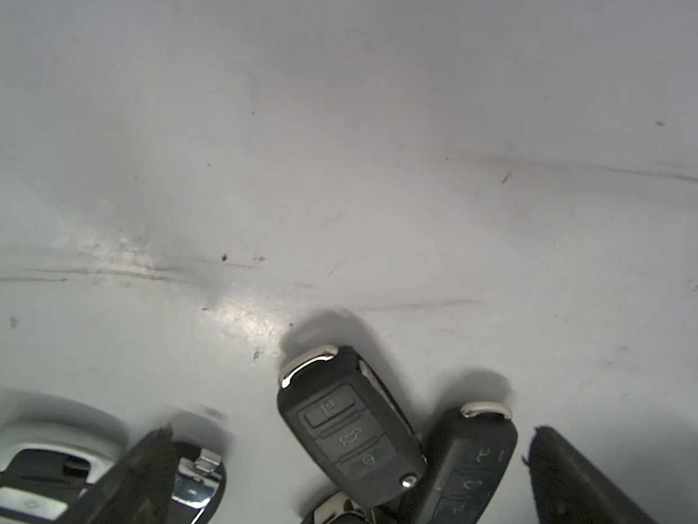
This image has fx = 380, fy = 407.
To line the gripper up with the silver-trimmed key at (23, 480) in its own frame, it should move 10 cm left and 3 cm down.
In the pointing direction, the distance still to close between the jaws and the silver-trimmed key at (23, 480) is 1 cm.
